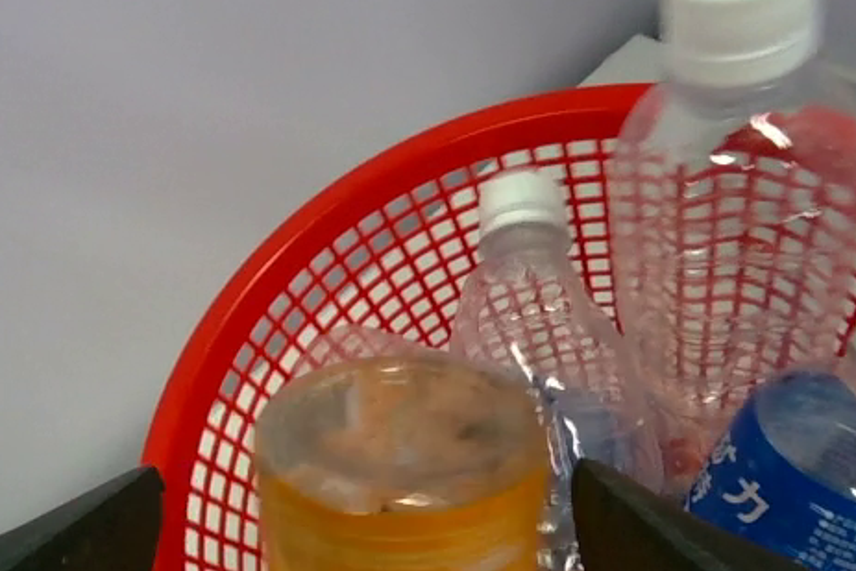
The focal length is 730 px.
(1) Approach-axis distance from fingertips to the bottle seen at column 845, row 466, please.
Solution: approximately 0.6 in
